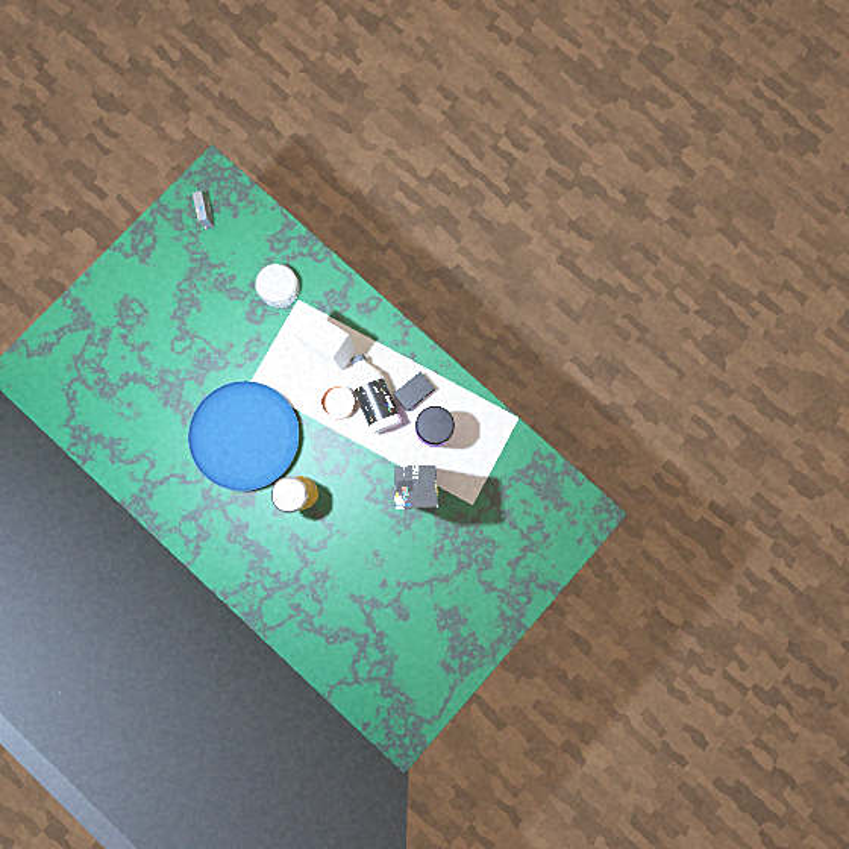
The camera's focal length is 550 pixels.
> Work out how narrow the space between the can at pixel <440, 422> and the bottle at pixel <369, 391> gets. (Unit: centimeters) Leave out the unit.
2.8
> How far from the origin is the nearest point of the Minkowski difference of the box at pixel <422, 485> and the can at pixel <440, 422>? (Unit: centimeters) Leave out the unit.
3.8
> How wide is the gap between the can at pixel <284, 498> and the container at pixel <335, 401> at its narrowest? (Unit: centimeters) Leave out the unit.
12.9
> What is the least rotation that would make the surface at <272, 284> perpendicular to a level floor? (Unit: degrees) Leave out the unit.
90
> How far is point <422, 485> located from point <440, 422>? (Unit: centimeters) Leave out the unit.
16.6
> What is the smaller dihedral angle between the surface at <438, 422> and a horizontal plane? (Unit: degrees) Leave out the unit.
0
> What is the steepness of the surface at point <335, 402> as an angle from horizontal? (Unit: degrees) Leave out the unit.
0
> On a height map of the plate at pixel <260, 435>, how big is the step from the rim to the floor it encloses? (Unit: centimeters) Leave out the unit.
2.0
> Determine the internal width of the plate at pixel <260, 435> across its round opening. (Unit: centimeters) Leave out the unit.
21.8
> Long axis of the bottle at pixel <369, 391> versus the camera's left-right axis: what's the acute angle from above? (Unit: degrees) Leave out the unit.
67
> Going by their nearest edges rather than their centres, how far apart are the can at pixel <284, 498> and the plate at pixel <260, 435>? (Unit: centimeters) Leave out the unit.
1.9
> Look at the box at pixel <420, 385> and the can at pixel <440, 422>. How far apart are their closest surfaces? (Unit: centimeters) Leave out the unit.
2.4
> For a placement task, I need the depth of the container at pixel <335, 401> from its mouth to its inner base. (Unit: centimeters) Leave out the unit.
2.5
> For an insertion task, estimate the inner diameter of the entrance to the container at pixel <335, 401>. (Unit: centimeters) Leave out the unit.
6.2
